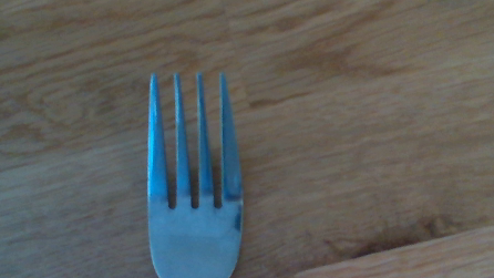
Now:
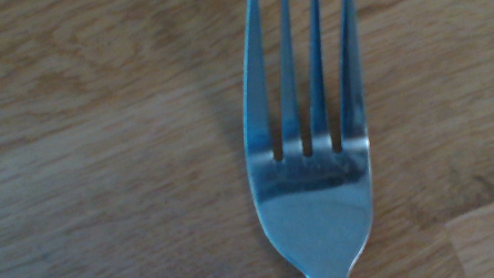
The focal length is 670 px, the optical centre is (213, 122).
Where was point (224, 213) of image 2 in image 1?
[126, 243]
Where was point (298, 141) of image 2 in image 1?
[188, 196]
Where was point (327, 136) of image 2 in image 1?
[210, 195]
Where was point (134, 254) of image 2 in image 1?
[55, 265]
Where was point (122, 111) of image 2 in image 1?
[65, 157]
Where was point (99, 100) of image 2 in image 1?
[50, 147]
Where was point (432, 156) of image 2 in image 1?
[294, 221]
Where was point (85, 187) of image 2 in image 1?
[29, 211]
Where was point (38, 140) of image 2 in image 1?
[2, 171]
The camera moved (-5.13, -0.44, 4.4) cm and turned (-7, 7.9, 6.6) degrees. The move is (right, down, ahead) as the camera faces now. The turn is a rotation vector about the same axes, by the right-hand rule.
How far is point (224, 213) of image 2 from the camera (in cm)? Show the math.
Match in image 1: (126, 243)
Lens distortion: small
Without the rotation = (126, 243) rotated by (7, -7.9, -6.6) degrees = (42, 177)
Parallax in x = 42 - 224 = -182 px
Pixels from centre = 42 - 213 = -171 px
Depth = (focal length · move right - pixels from centre · move ahead) / parallax = (670 · (-5.13) - (-171) · 4.4) / (-182) = (-3437.1 - (-752.4)) / (-182) = -2684.7 / (-182) = 14.8 cm
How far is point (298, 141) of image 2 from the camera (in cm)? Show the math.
Match in image 1: (188, 196)
Lens distortion: small
Without the rotation = (188, 196) rotated by (7, -7.9, -6.6) degrees = (99, 122)
Parallax in x = 99 - 298 = -199 px
Pixels from centre = 99 - 213 = -114 px
Depth = (focal length · move right - pixels from centre · move ahead) / parallax = (670 · (-5.13) - (-114) · 4.4) / (-199) = (-3437.1 - (-501.6)) / (-199) = -2935.5 / (-199) = 14.8 cm
